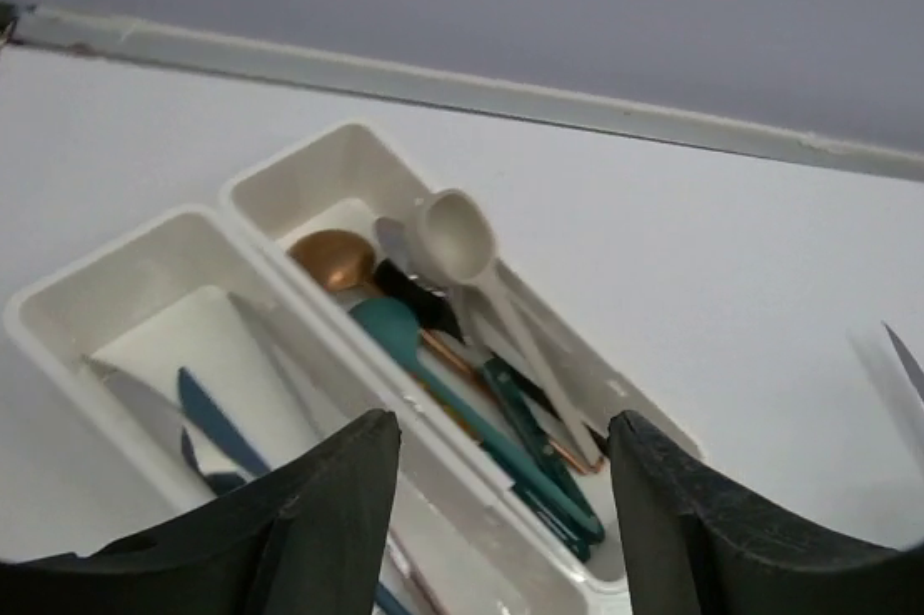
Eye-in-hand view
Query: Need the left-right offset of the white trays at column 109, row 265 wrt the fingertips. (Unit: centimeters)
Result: left: 17.9
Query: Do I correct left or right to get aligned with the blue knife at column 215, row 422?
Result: left
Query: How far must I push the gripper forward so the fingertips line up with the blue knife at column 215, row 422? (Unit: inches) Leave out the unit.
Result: 3.7
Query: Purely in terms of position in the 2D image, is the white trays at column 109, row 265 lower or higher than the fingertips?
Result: Higher.
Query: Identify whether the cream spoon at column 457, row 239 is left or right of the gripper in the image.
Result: left
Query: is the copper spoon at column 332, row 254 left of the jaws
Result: Yes.
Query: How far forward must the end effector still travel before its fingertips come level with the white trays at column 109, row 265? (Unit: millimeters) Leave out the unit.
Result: 127
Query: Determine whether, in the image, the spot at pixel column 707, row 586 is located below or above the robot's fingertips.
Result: Below.
